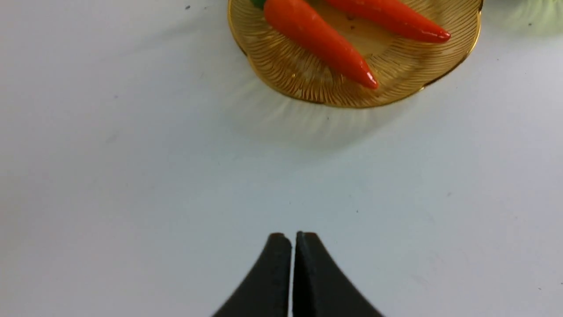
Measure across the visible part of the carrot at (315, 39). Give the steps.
True span ≈ 3.1 cm
Endpoints: (308, 51), (327, 24)
Span in the image = √((327 − 308)² + (51 − 24)²) = 33 px
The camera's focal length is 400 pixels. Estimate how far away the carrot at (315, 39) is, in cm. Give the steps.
Distance from the camera = focal length × true span ÷ span in the image = 400 × 3.1 ÷ 33 = 37.6 cm
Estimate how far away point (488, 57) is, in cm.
39.9
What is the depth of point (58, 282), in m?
0.386
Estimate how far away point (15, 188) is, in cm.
42.2
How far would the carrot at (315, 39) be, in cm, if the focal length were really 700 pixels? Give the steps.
Distance from the camera = focal length × true span ÷ span in the image = 700 × 3.1 ÷ 33 = 65.8 cm
